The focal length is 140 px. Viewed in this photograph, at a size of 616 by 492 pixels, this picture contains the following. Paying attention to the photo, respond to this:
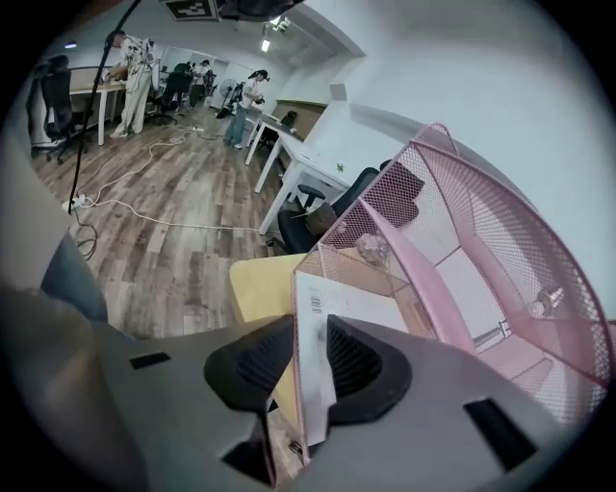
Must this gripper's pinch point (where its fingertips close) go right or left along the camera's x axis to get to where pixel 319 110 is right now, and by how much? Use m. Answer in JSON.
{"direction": "right", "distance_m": 0.204}

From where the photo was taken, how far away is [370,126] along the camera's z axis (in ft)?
4.076

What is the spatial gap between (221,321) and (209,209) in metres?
0.949

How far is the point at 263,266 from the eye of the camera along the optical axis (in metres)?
0.227

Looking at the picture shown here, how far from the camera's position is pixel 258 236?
1273 millimetres

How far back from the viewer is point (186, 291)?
673 mm

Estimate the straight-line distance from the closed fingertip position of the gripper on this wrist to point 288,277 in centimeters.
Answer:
13.9

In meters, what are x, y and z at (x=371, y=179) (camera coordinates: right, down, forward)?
(0.505, -0.529, 1.059)

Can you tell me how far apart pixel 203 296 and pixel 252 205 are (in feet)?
3.534

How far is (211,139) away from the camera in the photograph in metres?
2.008

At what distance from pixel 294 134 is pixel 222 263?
2.425m

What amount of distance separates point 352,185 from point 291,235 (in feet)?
2.271

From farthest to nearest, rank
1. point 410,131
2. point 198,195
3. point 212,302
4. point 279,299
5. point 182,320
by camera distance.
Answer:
point 198,195, point 410,131, point 212,302, point 182,320, point 279,299

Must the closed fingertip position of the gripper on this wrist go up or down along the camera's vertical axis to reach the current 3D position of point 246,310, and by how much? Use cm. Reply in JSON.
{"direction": "down", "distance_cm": 3.2}

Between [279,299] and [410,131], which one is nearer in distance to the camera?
[279,299]

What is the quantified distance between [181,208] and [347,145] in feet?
5.982

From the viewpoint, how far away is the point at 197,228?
962 mm

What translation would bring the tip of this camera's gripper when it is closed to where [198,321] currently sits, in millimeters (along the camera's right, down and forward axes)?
(-585, 363, 516)

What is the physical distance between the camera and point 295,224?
93.5 centimetres

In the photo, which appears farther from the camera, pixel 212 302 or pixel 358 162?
pixel 358 162

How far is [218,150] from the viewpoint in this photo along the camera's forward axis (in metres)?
1.897

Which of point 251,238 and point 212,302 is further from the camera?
point 251,238

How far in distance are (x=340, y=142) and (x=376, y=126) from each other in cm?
51.6

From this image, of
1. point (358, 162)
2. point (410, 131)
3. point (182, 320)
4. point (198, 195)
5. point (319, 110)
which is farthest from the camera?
point (319, 110)

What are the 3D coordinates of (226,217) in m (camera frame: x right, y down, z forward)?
(-0.734, -0.246, 1.200)

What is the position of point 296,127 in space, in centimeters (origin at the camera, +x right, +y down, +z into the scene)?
(-24.4, -255.6, 264.5)

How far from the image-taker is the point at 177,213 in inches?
36.01
